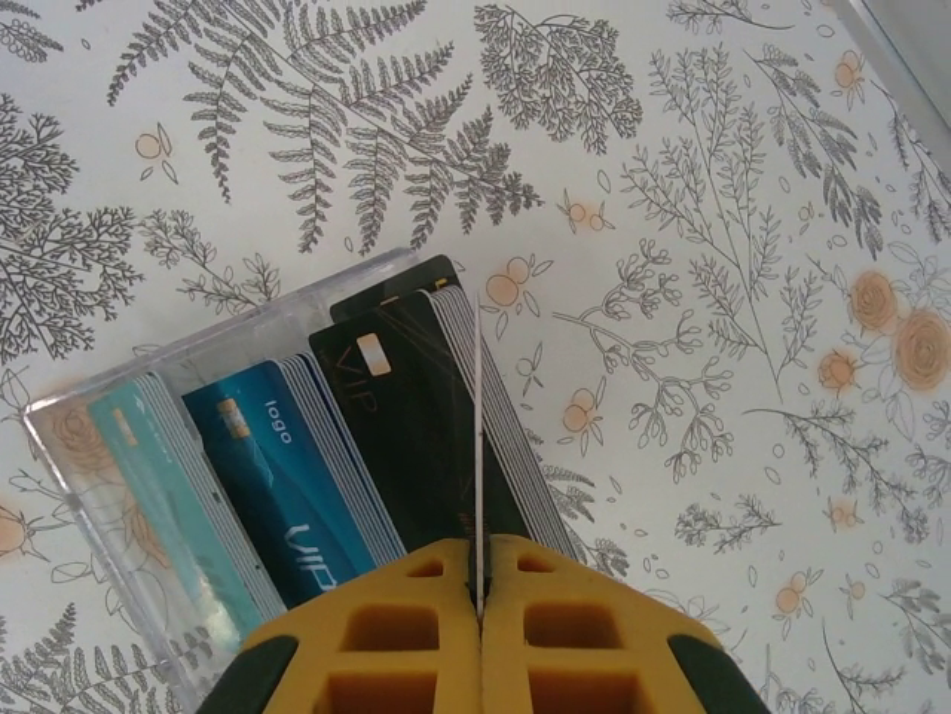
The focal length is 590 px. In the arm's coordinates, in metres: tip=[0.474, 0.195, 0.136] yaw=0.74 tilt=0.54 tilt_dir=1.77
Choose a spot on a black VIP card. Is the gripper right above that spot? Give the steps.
Black VIP card: at (397, 387)
Going straight down, the gripper lands at: (408, 487)
Error right in the picture ≈ -0.005 m
Error up in the picture ≈ 0.026 m
Picture right, in the arm's axes = (cos(yaw), sin(yaw)) = (cos(0.74), sin(0.74)) = (0.738, 0.674)
Picture up, in the arm's axes = (-sin(yaw), cos(yaw)) = (-0.674, 0.738)
Move = error right × picture right + error up × picture up = -0.005 × (0.738, 0.674) + 0.026 × (-0.674, 0.738) = (-0.021, 0.016) m
New position = tip + move = (0.474, 0.195) + (-0.021, 0.016) = (0.453, 0.211) m
Distance to move = √((-0.021)² + 0.016²) = 0.026 m
Lined up (within 0.02 m)? 0.026 ≥ 0.02, so no
